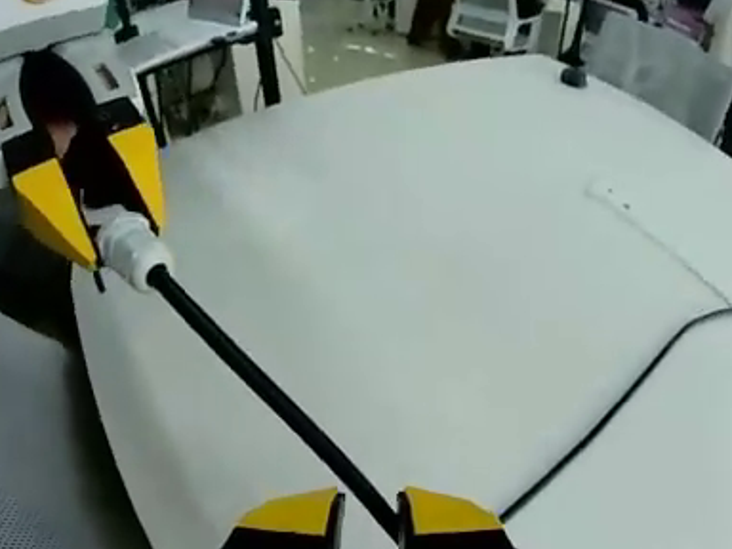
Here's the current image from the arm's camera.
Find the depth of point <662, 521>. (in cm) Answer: 18.9 centimeters
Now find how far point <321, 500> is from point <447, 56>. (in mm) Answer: 3861 millimeters
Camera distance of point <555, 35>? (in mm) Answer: 2871 millimeters
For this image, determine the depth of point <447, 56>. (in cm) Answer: 326.5 centimeters
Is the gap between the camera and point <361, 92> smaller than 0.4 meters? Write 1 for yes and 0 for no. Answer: 0
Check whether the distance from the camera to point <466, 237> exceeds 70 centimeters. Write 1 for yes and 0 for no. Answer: 0
